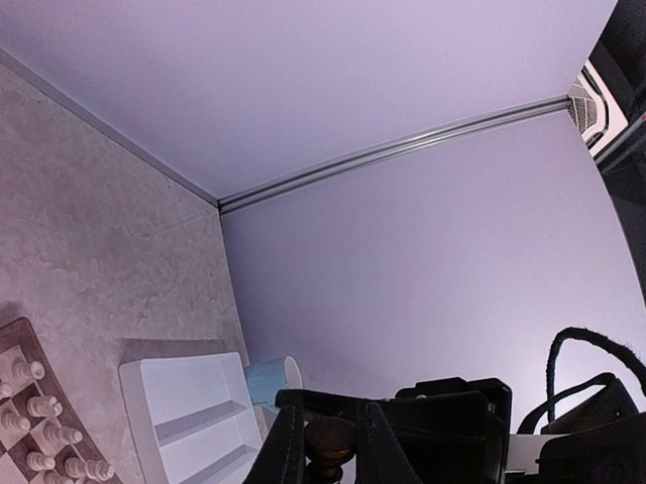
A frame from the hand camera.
The planar move that aligns the end effector with the white tray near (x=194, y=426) is 184 millimetres to the left and 339 millimetres down.
Taken left-right from the claw, the board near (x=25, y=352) is located 247 millimetres to the left.
The forward offset of the white tray from the gripper's fingertips along the approach axis is 218 millimetres.
